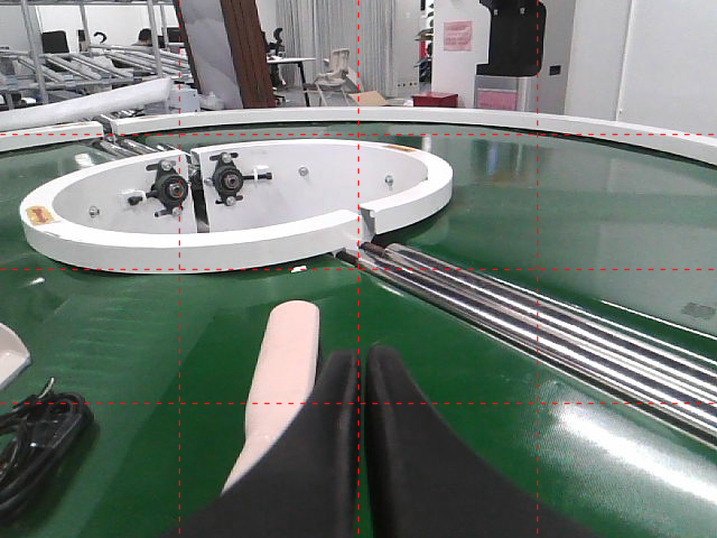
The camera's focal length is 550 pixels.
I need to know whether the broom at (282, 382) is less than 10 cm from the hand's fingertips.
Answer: No.
